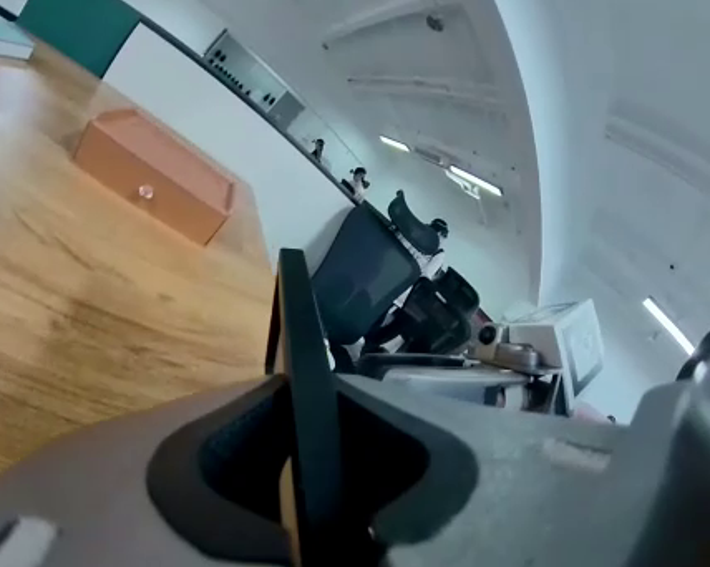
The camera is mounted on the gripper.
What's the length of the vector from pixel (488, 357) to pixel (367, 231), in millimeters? 915 mm
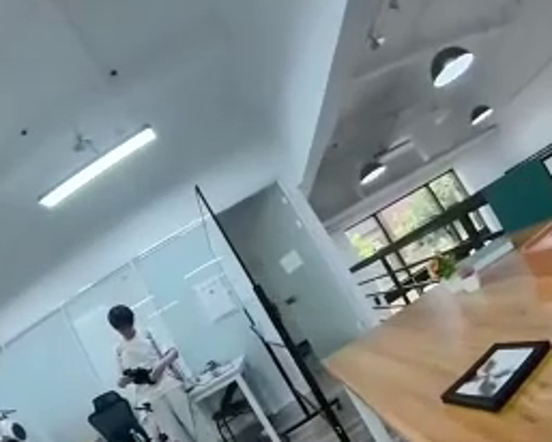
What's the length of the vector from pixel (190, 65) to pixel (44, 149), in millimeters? 1766 mm
